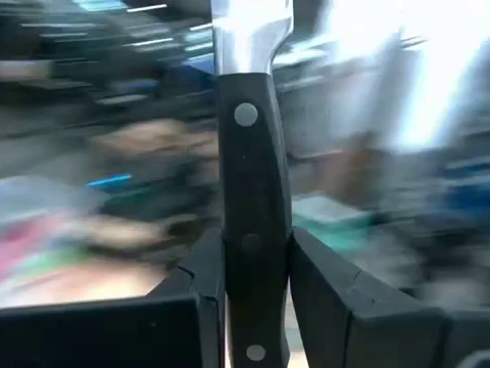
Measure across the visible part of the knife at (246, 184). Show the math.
True span ≈ 1.9 cm
Endpoints: (221, 184), (288, 184)
Span in pixels = 288 - 221 = 67 px
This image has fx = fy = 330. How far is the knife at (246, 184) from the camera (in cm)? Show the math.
Depth = focal length · true span / span in pixels = 330 · 1.9 / 67 = 9.4 cm
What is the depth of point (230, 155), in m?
0.093
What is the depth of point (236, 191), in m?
0.094
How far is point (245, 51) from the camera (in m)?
0.093
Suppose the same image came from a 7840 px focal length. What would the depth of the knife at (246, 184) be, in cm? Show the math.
Depth = focal length · true span / span in pixels = 7840 · 1.9 / 67 = 222.3 cm
